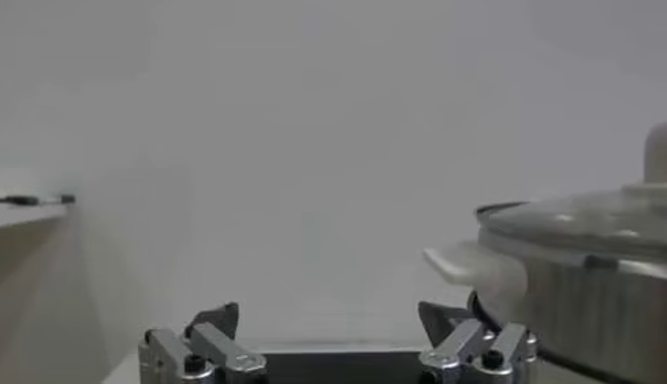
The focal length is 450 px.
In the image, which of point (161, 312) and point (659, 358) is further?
point (161, 312)

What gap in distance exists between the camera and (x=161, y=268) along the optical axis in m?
0.629

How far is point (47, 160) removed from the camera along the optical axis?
0.612 m

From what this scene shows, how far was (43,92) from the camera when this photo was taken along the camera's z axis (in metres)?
0.608

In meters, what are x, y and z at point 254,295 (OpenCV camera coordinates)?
(-0.114, 0.150, 0.638)

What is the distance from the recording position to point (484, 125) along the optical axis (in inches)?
25.24

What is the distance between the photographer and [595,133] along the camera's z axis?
648 mm

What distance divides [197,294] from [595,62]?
0.645m

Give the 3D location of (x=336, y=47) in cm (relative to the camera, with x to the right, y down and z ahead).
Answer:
(0.3, -19.9, 62.5)

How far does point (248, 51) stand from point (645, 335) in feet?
1.807

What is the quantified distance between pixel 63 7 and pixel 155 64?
0.490 ft

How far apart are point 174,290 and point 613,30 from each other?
711 mm

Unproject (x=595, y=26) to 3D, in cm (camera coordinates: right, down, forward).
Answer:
(35.7, -22.5, 63.8)

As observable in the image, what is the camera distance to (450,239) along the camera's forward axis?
25.54 inches

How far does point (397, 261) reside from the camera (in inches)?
25.47

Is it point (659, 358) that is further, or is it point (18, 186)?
point (18, 186)

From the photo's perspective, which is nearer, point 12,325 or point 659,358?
point 659,358

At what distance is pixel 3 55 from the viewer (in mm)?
602

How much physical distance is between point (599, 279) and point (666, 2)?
0.604m

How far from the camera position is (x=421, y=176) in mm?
642

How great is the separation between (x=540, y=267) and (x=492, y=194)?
0.411m
